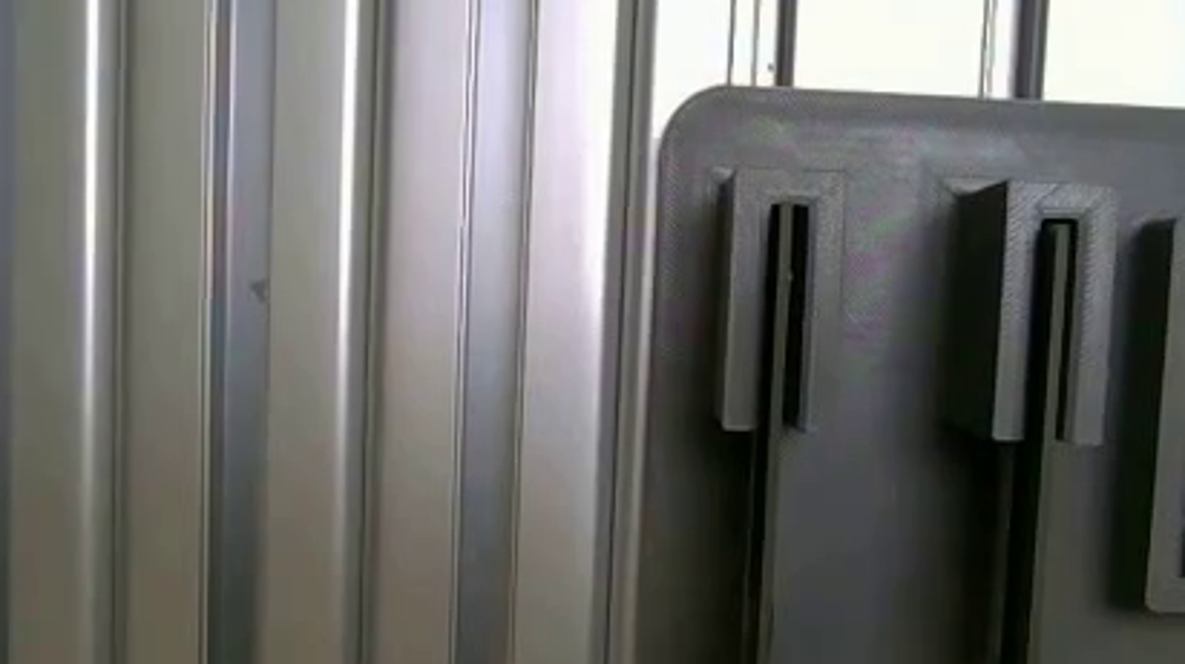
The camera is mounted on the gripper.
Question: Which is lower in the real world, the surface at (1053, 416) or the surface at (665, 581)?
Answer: surface at (665, 581)

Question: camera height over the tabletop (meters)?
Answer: 0.179

